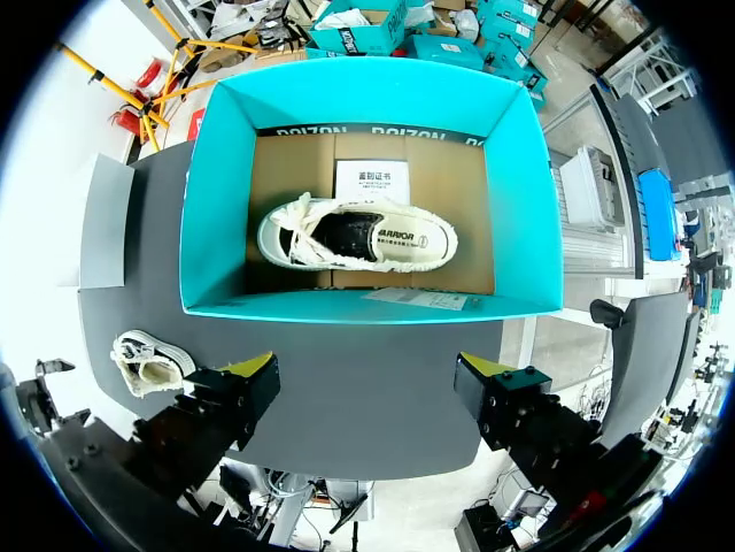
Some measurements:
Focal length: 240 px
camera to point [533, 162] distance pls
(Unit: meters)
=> 0.227m.
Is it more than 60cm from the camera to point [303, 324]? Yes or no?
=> No.
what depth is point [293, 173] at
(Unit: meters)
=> 0.344m.
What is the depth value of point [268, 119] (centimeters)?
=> 29.2cm.
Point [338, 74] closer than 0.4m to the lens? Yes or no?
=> Yes.
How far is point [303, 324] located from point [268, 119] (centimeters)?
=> 32.4cm.
